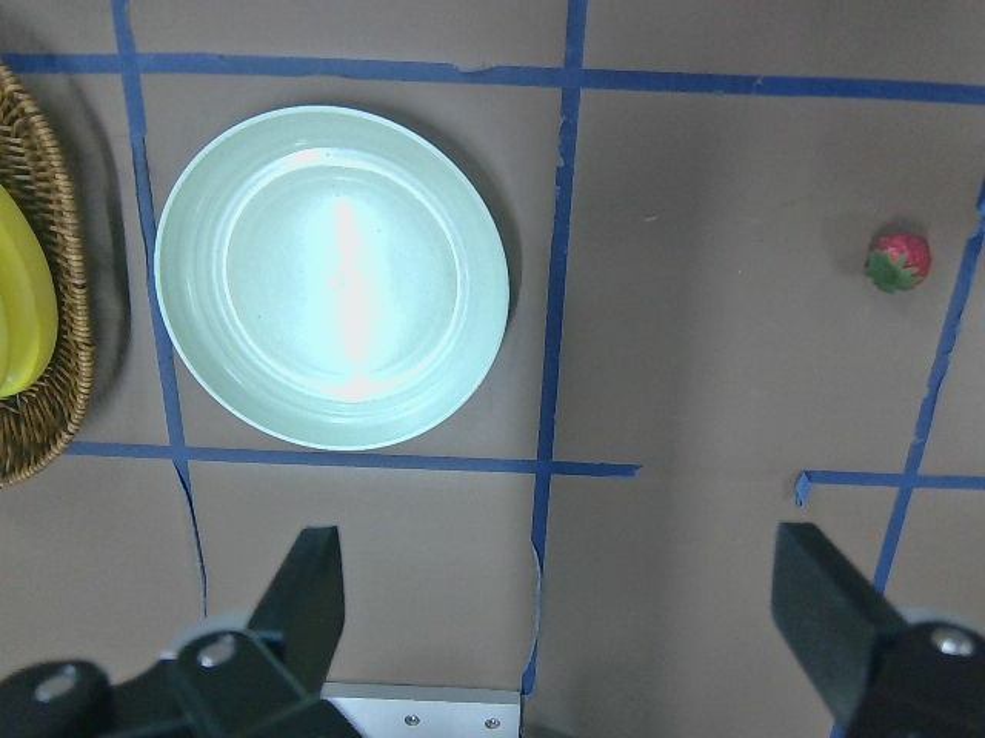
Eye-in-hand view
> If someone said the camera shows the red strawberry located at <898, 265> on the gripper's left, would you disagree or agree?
disagree
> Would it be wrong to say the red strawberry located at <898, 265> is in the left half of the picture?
yes
